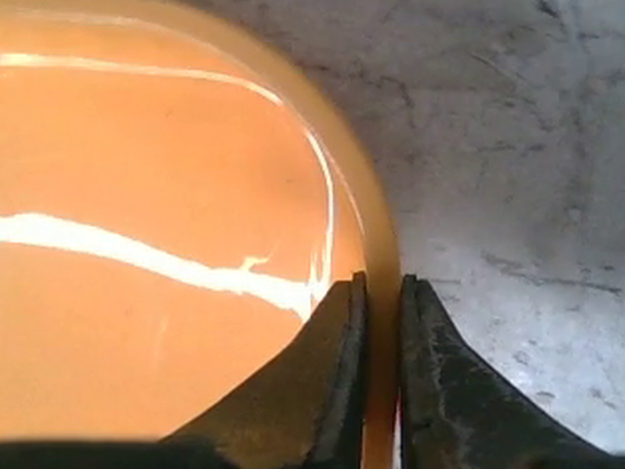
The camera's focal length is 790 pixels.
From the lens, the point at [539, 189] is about 0.19 meters away.
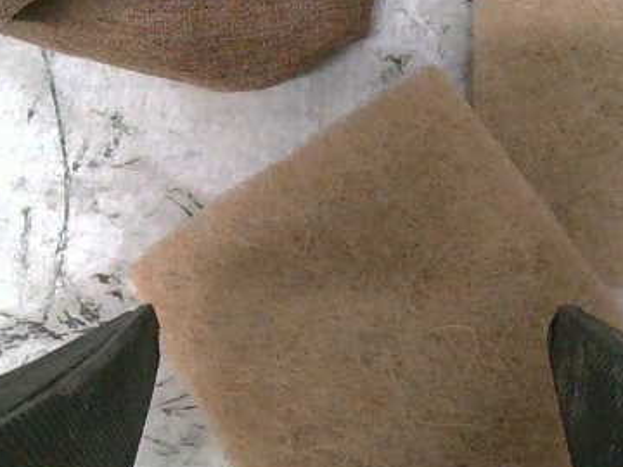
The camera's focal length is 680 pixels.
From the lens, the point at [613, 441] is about 0.11 meters away.
